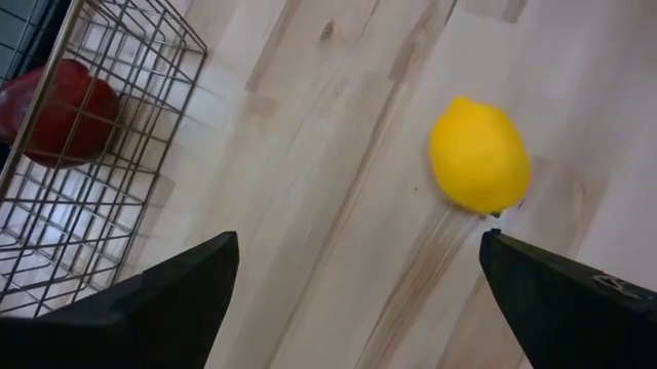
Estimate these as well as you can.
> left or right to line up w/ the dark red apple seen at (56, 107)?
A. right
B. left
B.
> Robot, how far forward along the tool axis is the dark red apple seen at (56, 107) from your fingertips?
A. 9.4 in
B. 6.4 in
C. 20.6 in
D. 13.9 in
B.
